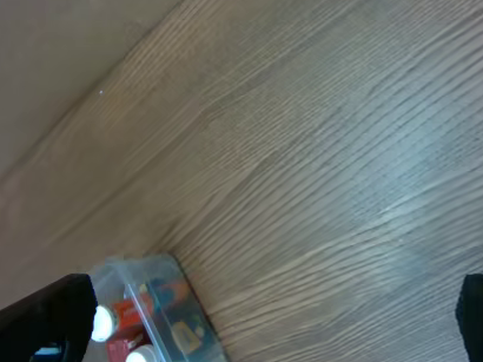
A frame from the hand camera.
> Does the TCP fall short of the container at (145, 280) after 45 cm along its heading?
nope
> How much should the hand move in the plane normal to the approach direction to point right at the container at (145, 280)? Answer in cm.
15.6 left, then 26.2 down
